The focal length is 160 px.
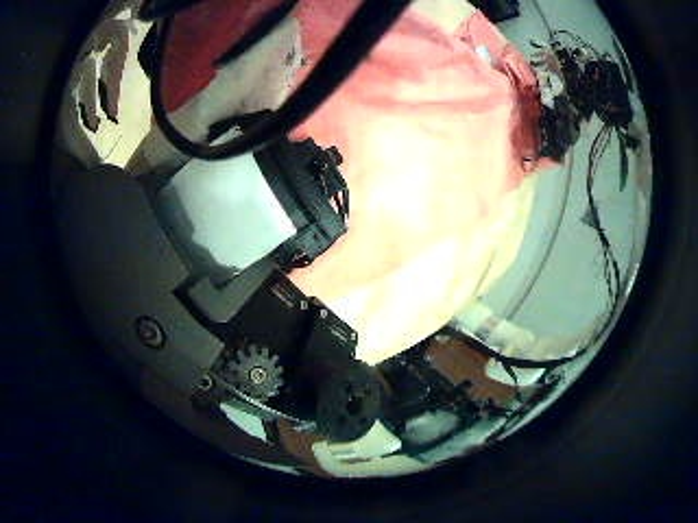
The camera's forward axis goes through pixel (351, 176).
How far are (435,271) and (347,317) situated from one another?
0.467 ft

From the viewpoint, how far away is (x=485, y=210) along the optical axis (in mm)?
237

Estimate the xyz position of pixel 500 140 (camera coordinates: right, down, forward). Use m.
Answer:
(0.269, -0.065, 0.227)

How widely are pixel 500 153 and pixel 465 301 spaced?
39.9 centimetres

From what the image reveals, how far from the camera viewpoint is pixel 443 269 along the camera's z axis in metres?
0.220

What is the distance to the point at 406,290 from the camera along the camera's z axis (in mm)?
196

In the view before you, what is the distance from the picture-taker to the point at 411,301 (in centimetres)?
20.8

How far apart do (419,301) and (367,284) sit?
0.138 meters

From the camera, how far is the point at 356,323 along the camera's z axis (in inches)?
6.95

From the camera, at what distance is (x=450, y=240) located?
20.9 cm

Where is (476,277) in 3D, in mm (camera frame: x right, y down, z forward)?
(308, 250, 299)

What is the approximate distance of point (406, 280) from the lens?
0.624ft

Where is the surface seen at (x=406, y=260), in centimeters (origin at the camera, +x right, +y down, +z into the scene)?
(6.7, 10.2, 18.1)

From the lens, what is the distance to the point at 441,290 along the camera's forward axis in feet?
0.779

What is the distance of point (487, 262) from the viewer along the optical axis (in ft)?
0.999
